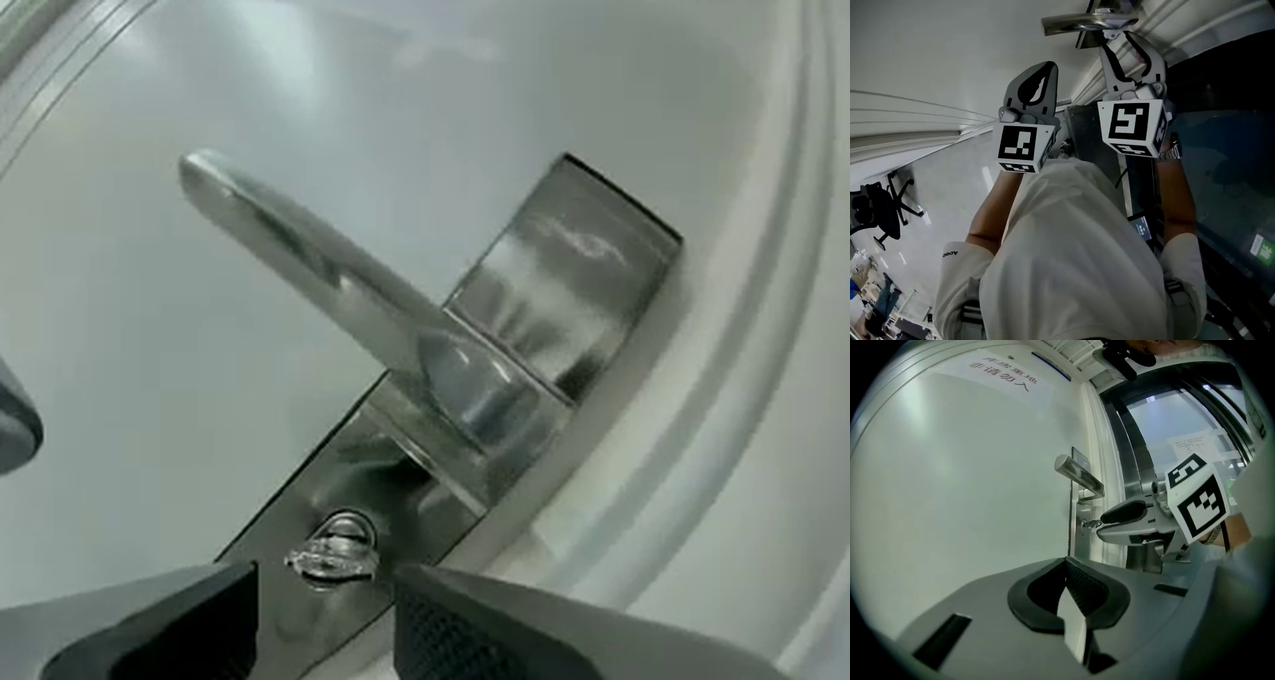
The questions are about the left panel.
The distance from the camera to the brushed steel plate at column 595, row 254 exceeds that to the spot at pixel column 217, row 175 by 6.4 centimeters.
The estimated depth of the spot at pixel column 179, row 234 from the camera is 17.1 centimeters.
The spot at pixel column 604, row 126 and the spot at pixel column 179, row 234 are 23.6 centimeters apart.
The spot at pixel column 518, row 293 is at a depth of 15.4 centimeters.
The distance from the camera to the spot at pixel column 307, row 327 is 15.9 centimeters.
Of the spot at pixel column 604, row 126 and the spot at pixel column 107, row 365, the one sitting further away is the spot at pixel column 604, row 126.
